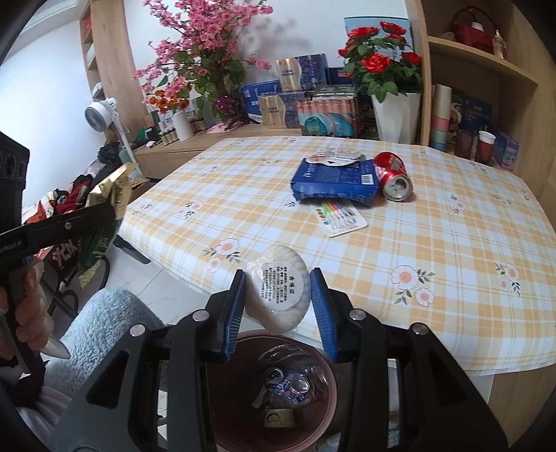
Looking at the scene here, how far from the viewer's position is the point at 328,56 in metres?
0.745

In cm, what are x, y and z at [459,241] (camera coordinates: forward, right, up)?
(24.9, 28.8, -2.9)

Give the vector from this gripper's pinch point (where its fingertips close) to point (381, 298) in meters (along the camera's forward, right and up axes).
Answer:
(0.093, 0.120, -0.053)

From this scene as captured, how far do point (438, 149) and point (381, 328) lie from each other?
702 millimetres

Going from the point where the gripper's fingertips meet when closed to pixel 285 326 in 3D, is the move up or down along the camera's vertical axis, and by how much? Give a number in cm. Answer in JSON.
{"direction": "down", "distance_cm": 2.2}

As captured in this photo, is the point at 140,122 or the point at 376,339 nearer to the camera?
the point at 376,339

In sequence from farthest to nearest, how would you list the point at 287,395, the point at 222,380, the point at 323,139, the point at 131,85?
the point at 131,85
the point at 323,139
the point at 287,395
the point at 222,380

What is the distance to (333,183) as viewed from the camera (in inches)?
13.56

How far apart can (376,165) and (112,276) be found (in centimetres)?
145.1

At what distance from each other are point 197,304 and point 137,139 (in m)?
1.551

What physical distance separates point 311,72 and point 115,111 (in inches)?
59.77

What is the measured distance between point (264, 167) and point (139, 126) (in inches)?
72.49

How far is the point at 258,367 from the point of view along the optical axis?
45.8cm

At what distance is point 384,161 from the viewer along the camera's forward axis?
14.35 inches

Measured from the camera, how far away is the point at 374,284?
239 millimetres

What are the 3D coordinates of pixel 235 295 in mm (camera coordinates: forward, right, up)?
(95, -20, -34)

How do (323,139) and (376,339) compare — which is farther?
(323,139)

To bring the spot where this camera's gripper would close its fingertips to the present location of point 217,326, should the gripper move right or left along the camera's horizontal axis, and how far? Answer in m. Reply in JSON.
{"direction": "left", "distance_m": 0.025}

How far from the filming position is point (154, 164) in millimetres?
1339

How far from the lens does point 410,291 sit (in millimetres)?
218

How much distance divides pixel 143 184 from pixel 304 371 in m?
1.144

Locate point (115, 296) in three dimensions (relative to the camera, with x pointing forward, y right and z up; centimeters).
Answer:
(28.6, -29.5, -13.3)

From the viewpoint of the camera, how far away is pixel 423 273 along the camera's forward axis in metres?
0.231

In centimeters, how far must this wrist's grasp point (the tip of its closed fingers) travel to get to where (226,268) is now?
19.1

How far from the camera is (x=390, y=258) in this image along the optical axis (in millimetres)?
262

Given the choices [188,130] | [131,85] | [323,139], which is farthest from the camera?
[131,85]
